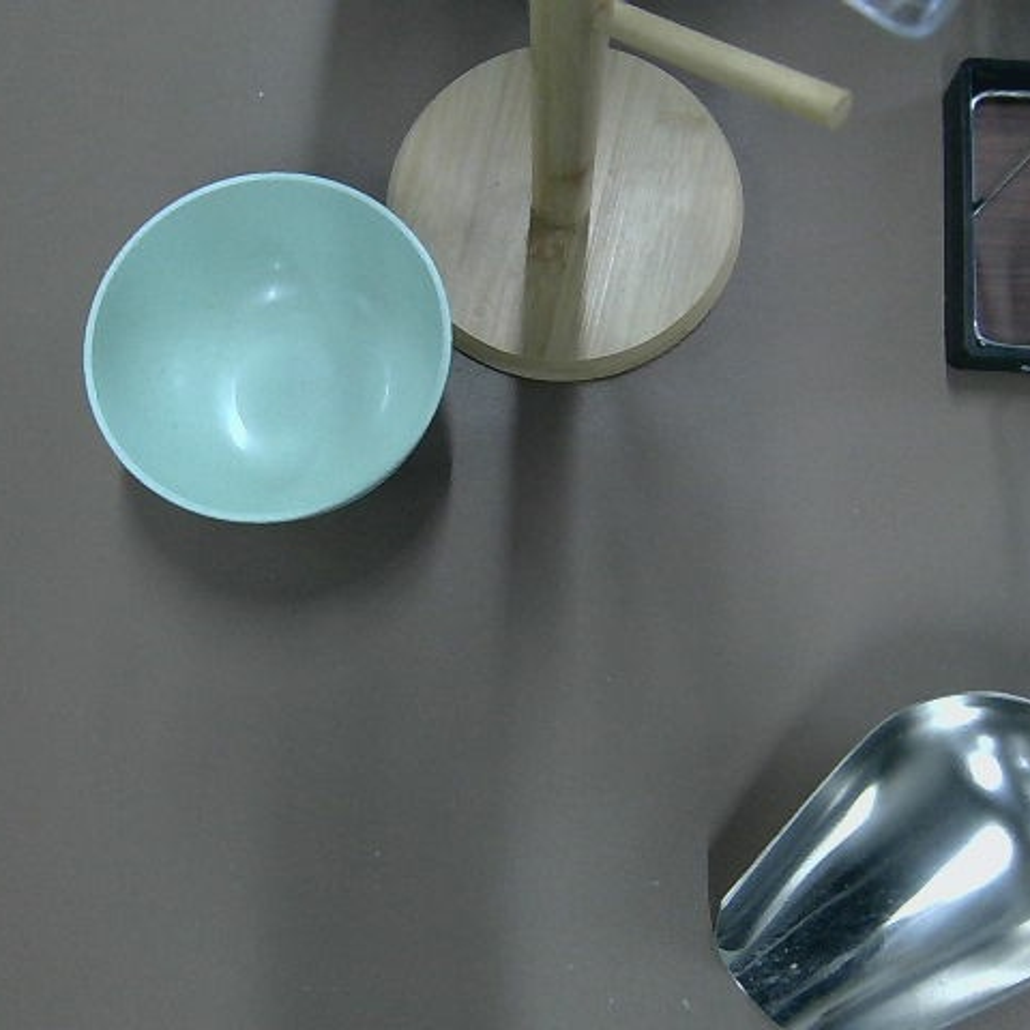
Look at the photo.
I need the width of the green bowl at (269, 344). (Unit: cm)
13
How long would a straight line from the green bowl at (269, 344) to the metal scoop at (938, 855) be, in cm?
32
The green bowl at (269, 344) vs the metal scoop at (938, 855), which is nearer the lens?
metal scoop
